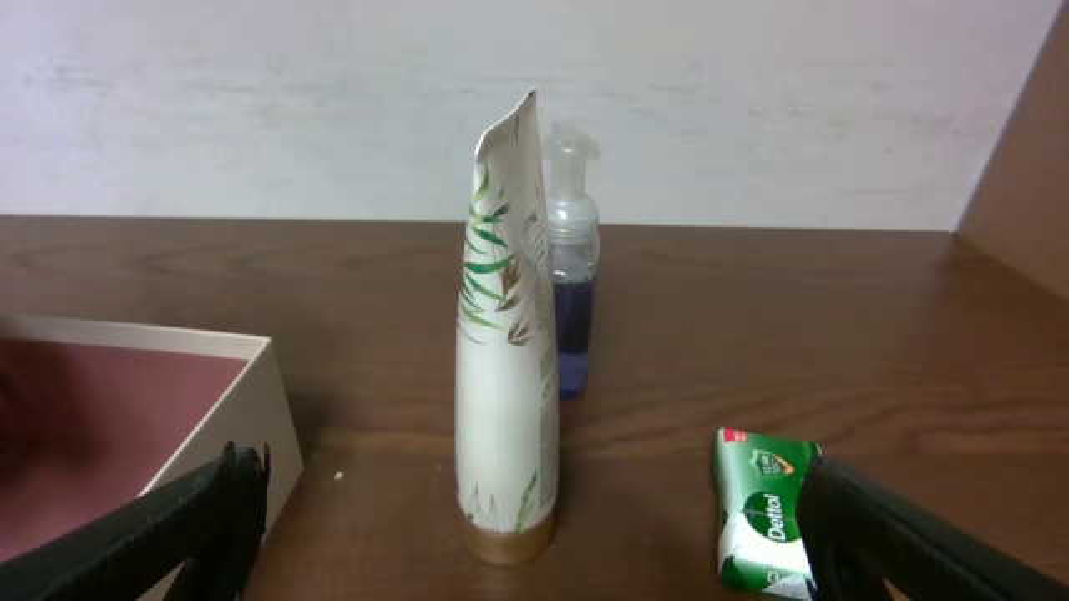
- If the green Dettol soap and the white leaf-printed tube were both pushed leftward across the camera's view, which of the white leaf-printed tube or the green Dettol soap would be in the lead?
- The white leaf-printed tube
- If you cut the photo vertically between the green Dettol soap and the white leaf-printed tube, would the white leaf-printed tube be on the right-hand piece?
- No
